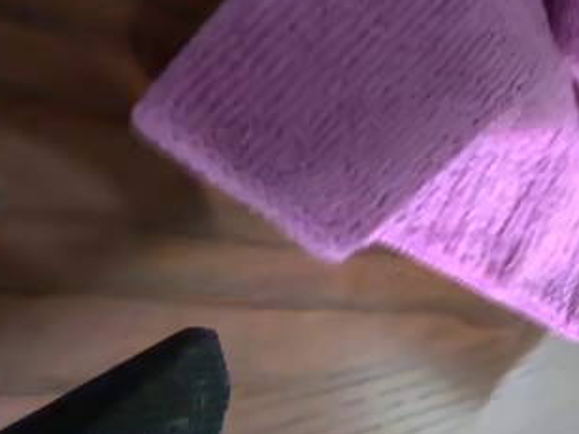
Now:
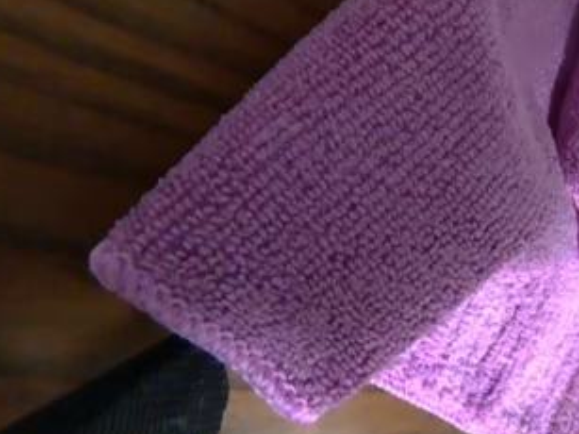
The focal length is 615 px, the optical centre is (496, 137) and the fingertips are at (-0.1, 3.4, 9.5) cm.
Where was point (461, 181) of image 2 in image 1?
[451, 36]
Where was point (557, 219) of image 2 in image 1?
[548, 75]
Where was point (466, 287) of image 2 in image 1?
[465, 137]
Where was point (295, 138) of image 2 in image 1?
[295, 3]
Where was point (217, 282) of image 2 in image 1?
[242, 130]
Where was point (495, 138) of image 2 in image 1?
out of view
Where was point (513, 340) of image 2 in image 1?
[529, 213]
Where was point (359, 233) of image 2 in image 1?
[361, 84]
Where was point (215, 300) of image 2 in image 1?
[243, 149]
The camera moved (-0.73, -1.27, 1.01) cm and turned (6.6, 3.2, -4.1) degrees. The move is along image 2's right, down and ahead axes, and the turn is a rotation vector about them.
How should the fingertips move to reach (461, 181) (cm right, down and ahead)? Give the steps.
Match in image 1: (451, 36)
Lens distortion: small
Corrected for the turn = (451, 36) rotated by (-6.6, -3.2, 4.1) degrees = (422, 103)
Parallax in y = 103 - 181 = -78 px
Pixels from centre = 103 - 137 = -34 px
Depth = (focal length * move down - pixels from centre * move ahead) / parallax = (615 * (-1.27) - (-34) * 1.01) / (-78) = (-781.05 - (-34.34)) / (-78) = -746.71 / (-78) = 9.6 cm
Right of the camera = (x - centre x) * depth / focal length = (461 - 496) * 9.6 / 615 = -0.5 cm
Down from the camera = (y - centre y) * depth / focal length = (181 - 137) * 9.6 / 615 = 0.7 cm
Offset = (right, down, depth) - fingertips = (-0.5, 0.7, 9.6) - (-0.1, 3.4, 9.5) = (-0.4, -2.7, 0.1) cm
Between the fingers? no
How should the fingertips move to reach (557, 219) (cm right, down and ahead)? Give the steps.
Match in image 1: (548, 75)
Lens distortion: small
Corrected for the turn = (548, 75) rotated by (-6.6, -3.2, 4.1) degrees = (515, 149)
Parallax in y = 149 - 219 = -70 px
Pixels from centre = 149 - 137 = 12 px
Depth = (focal length * move down - pixels from centre * move ahead) / parallax = (615 * (-1.27) - 12 * 1.01) / (-70) = (-781.05 - 12.12) / (-70) = -793.17 / (-70) = 11.3 cm
Right of the camera = (x - centre x) * depth / focal length = (557 - 496) * 11.3 / 615 = 1.1 cm
Down from the camera = (y - centre y) * depth / focal length = (219 - 137) * 11.3 / 615 = 1.5 cm
Offset = (right, down, depth) - fingertips = (1.1, 1.5, 11.3) - (-0.1, 3.4, 9.5) = (1.2, -1.9, 1.8) cm
Between the fingers? no
